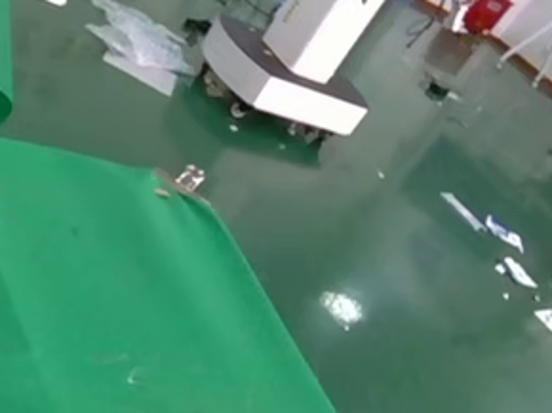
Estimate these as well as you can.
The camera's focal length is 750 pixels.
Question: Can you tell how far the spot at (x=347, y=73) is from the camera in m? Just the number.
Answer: 4.5

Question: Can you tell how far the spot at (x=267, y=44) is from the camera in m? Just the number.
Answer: 3.1

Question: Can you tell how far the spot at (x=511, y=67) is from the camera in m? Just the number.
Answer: 7.1

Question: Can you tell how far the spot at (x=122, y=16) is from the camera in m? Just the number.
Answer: 3.3

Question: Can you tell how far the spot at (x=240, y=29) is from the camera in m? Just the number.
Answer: 3.2

